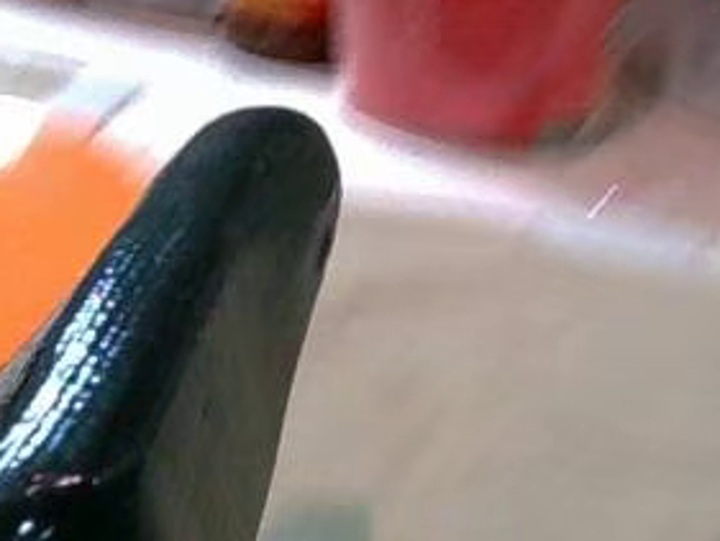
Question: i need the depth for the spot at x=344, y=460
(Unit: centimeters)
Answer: about 18.2 centimeters

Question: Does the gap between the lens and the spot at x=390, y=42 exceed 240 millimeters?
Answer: yes

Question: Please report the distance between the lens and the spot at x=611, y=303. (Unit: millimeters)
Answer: about 256 millimeters

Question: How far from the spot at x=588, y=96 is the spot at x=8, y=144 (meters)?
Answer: about 0.196 meters

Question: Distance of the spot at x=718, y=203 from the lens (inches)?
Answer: about 13.6 inches

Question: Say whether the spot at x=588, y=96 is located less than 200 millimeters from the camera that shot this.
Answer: no

